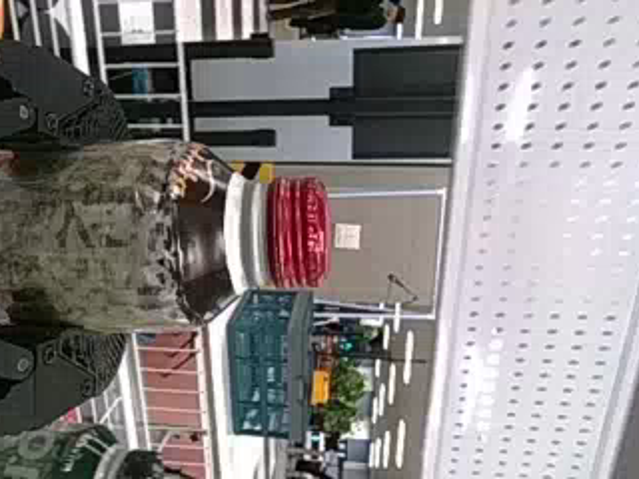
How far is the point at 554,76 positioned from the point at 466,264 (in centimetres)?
17.3

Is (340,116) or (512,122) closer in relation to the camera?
(512,122)

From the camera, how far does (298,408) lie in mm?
1378

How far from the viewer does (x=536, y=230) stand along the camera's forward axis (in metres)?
0.406

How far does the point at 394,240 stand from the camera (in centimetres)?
212.5

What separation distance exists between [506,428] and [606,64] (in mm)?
355

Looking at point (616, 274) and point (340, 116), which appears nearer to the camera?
point (616, 274)

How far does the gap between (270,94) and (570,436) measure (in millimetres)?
1853

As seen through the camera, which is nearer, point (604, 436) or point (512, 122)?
point (512, 122)

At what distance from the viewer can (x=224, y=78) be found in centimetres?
202.3

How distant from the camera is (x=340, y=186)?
82.39 inches

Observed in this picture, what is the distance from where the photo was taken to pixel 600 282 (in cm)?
41.8

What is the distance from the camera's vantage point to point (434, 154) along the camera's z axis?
1.381 m

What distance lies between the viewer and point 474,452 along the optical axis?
47.5cm

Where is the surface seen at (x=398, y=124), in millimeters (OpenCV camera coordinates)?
(232, -342, 1309)

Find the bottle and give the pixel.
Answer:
(100, 236)

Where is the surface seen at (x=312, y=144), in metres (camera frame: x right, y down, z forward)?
(-0.037, -0.451, 2.060)

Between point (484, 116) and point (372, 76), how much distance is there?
102.1 cm
